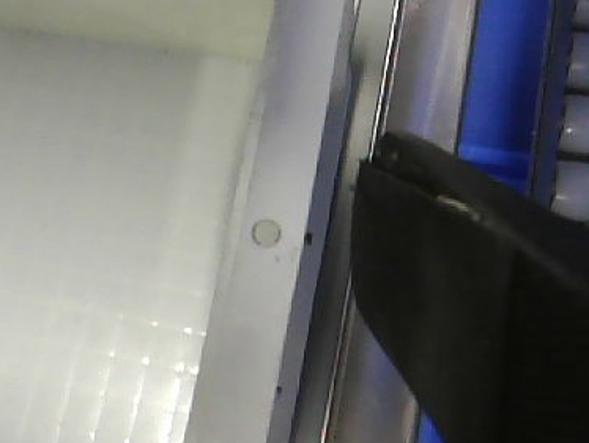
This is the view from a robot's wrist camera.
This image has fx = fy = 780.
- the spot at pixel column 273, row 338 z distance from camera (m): 0.18
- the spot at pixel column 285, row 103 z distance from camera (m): 0.19
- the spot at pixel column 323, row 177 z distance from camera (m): 0.20
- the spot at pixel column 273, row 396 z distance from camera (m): 0.18
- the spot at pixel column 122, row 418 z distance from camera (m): 0.37
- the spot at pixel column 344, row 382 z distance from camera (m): 0.37
